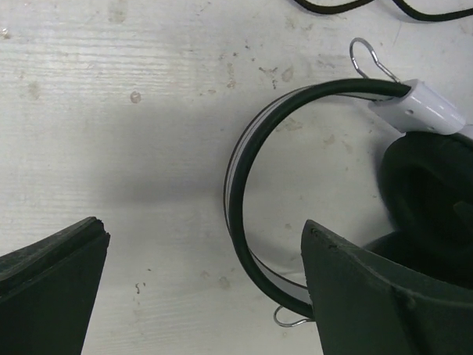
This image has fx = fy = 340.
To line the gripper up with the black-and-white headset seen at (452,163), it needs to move 5.1 in to the right.
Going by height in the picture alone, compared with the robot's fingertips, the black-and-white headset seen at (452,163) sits higher.
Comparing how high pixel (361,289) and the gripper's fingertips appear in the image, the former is lower.
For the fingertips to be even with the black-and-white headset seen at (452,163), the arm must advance 1.6 in.
